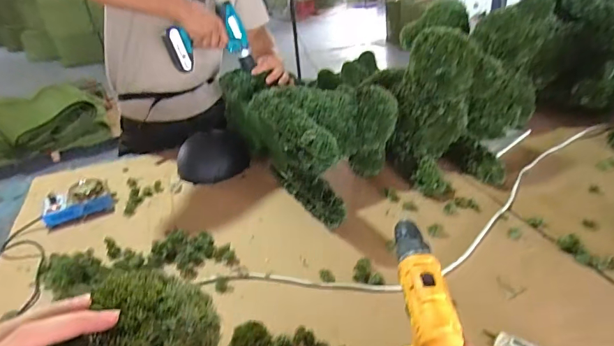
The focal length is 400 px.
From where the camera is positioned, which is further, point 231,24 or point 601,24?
point 601,24

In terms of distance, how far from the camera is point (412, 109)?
107.1 centimetres

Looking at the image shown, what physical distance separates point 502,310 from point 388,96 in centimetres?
56.2

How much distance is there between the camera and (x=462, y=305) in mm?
697

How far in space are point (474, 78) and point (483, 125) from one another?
253mm

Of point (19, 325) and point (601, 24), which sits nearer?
point (19, 325)

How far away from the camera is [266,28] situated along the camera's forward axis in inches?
55.61

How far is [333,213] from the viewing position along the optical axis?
885 millimetres

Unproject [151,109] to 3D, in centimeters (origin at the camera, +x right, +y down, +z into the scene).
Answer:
(-50.2, -20.5, 130.9)

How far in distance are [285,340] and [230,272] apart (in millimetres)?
211

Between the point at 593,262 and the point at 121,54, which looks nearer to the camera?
the point at 593,262

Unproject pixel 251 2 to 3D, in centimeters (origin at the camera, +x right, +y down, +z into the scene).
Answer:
(-19.1, -58.8, 139.7)

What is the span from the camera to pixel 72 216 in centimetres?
101.6

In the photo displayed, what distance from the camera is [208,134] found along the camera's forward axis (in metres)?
1.152

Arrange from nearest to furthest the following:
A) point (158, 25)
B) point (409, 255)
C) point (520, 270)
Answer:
point (409, 255) → point (520, 270) → point (158, 25)

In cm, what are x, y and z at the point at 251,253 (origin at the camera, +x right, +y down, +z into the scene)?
(-11.7, 17.0, 84.8)

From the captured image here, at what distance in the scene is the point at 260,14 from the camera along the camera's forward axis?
1.423 metres

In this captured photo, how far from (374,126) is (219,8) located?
1.706 ft

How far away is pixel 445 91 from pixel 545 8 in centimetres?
54.2

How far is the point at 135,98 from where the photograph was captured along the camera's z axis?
51.62 inches

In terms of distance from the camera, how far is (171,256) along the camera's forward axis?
2.809ft

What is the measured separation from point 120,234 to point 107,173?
339 millimetres

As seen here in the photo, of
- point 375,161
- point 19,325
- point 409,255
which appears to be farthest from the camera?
point 375,161
